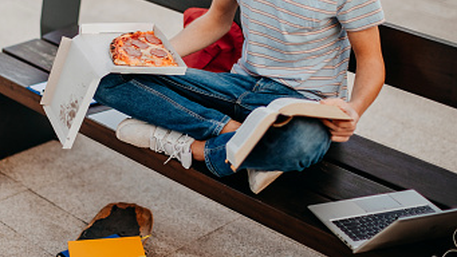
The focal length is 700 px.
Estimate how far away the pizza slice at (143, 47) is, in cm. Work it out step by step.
Edges: (109, 51), (169, 51)
Actual size ≈ 22.6 cm
Size in the image = 169 - 109 = 60 px
Depth = focal length × actual size / size in the image = 700 × 22.6 / 60 = 263.7 cm
